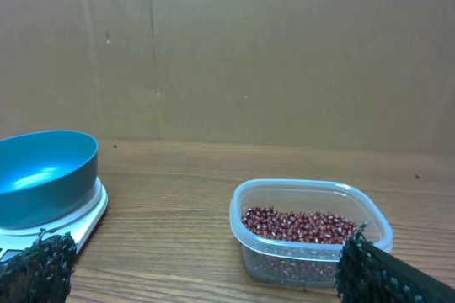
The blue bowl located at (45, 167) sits 40.5 centimeters from the gripper's fingertips.
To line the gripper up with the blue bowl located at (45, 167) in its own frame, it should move 25.2 centimeters left and 12.4 centimeters down.
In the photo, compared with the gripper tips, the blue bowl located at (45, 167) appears higher.
